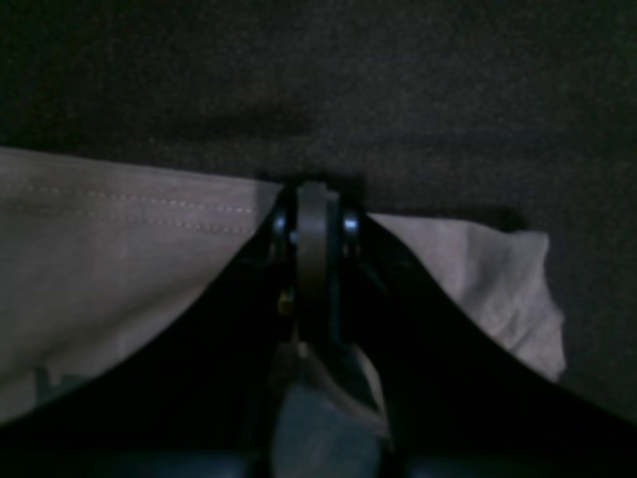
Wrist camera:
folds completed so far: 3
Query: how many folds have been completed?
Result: 3 folds have been completed so far.
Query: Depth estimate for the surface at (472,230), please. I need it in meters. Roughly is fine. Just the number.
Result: 0.13
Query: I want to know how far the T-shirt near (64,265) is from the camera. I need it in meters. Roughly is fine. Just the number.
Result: 0.12
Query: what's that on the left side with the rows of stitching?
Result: a piece of greyish fabric
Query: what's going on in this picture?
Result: a dark gripper is reaching over a greyish piece of stitched fabric lying on a dark surface in dim light.
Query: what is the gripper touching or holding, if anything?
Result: looks like the cloth, but it's too dark to be sure
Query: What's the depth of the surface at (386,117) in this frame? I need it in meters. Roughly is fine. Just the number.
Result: 0.12
